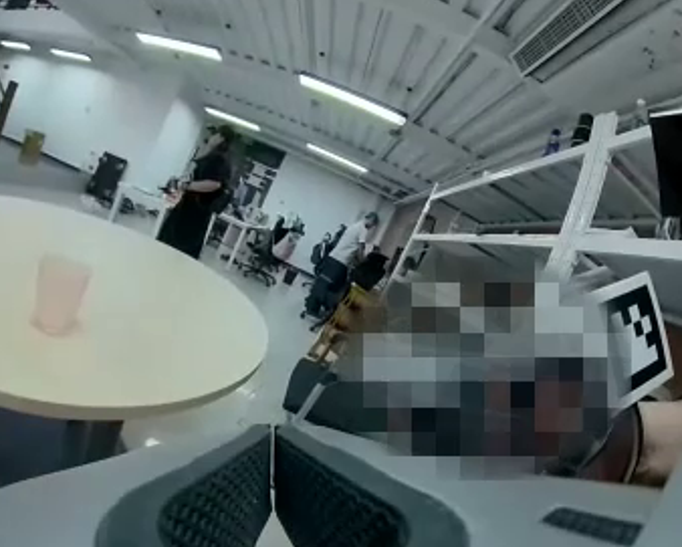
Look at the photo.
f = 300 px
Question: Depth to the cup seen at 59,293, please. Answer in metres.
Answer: It's roughly 0.33 metres from the lens.

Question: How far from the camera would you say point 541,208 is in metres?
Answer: It's about 2.06 metres away.

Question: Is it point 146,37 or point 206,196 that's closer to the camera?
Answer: Point 206,196 is closer to the camera.

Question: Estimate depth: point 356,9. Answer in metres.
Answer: It's 2.22 metres away.

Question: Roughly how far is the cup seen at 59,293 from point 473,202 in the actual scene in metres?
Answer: It comes to 2.90 metres.

